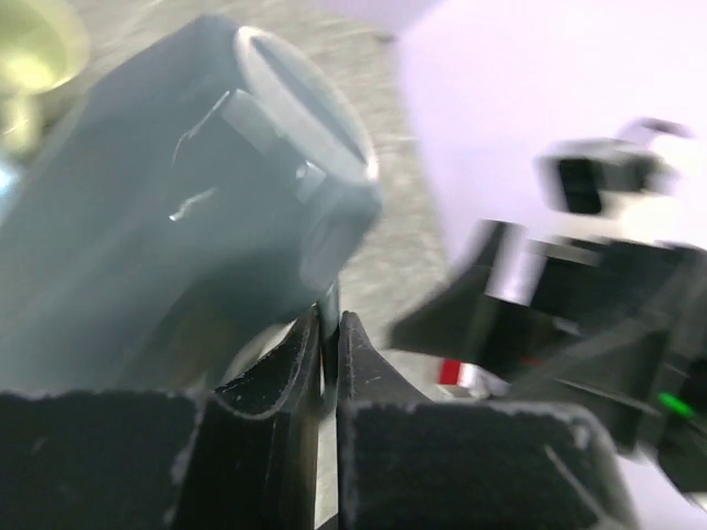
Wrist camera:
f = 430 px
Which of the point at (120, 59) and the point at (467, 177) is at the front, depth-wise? The point at (120, 59).
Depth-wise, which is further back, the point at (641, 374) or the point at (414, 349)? The point at (414, 349).
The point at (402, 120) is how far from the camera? Around 79.4 cm.
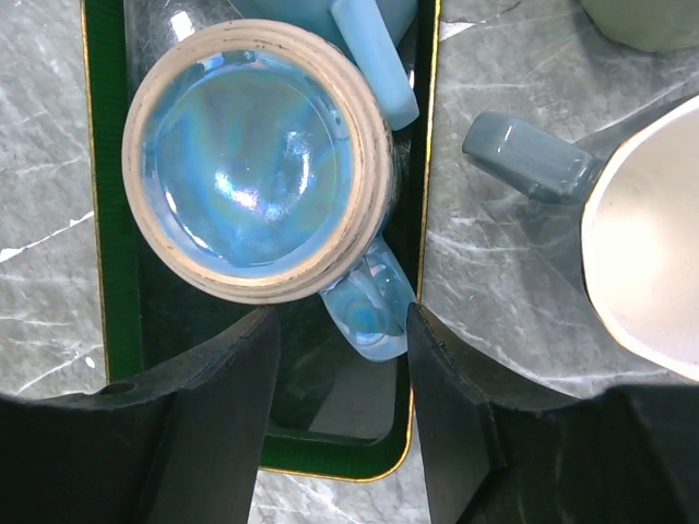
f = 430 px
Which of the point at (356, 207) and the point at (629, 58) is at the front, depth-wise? The point at (356, 207).
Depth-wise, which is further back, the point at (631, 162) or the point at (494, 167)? The point at (494, 167).
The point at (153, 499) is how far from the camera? Around 6.4 cm.
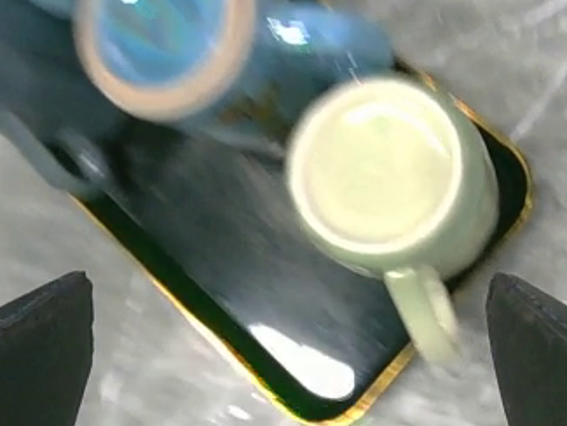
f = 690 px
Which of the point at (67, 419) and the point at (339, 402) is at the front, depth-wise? The point at (67, 419).
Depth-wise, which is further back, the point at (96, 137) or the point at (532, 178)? The point at (96, 137).
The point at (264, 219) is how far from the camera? Around 39.5 cm.
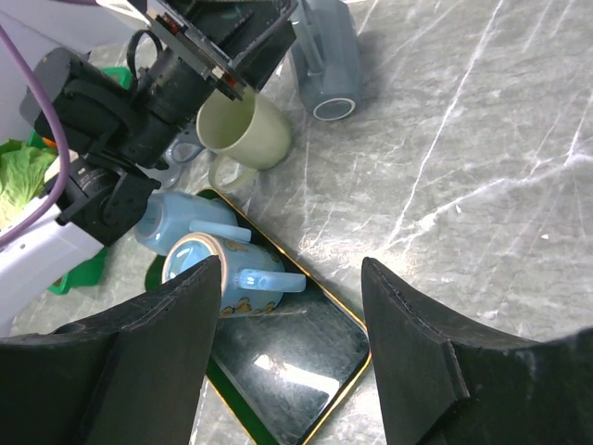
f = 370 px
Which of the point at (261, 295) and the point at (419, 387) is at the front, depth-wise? The point at (419, 387).
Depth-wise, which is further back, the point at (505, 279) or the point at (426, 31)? The point at (426, 31).
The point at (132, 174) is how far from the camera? Around 33.1 cm.
